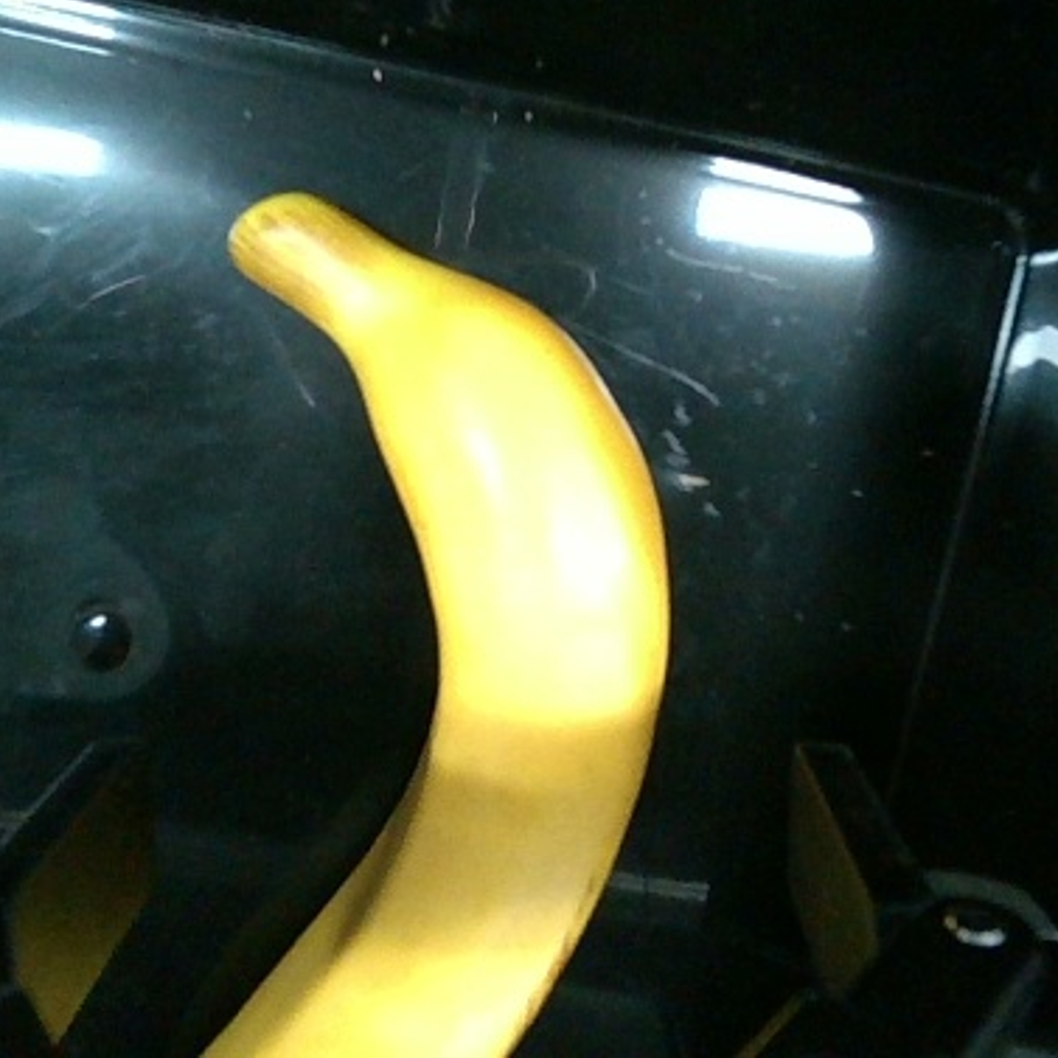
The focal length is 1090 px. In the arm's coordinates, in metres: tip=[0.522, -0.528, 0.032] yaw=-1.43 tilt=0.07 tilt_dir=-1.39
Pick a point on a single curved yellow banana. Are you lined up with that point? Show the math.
Single curved yellow banana: at (517, 669)
Where the gripper would land: (471, 807)
Error right in the image ≈ 0.007 m
Error up in the image ≈ 0.023 m
Image right, in the arm's axes = (cos(yaw), sin(yaw)) = (cos(-1.43), sin(-1.43)) = (0.140, -0.990)
Image up, in the arm's axes = (-sin(yaw), cos(yaw)) = (0.990, 0.140)
Move = error right * image right + error up * image up = 0.007 * (0.140, -0.990) + 0.023 * (0.990, 0.140) = (0.024, -0.004) m
Goal = tip + move = (0.522, -0.528) + (0.024, -0.004) = (0.546, -0.532) m
Length of the move = sqrt(0.024^2 + (-0.004)^2) = 0.024 m
Lined up (within 0.02 m)? 0.024 >= 0.02, so no
